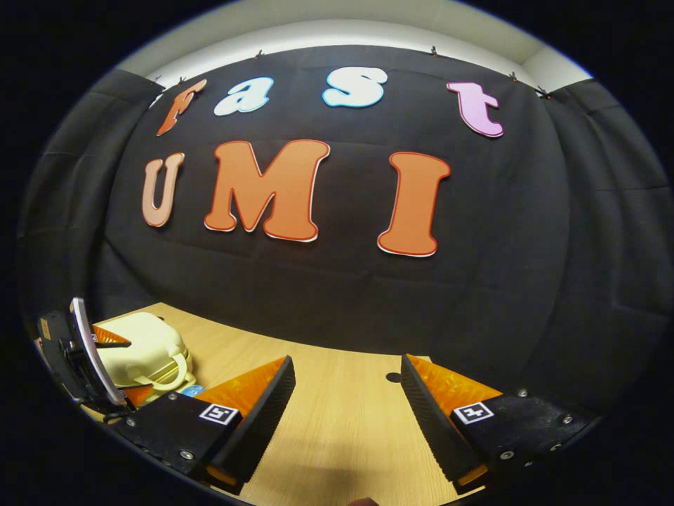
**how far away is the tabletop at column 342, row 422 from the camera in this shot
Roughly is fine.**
35 cm

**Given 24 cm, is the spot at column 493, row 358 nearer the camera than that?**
nope

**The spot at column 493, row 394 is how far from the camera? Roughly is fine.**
7 cm

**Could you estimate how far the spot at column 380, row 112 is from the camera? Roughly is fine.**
49 cm

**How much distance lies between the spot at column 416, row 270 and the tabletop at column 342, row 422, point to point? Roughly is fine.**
46 cm

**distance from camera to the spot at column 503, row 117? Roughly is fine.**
42 cm

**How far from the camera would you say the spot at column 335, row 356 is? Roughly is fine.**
63 cm

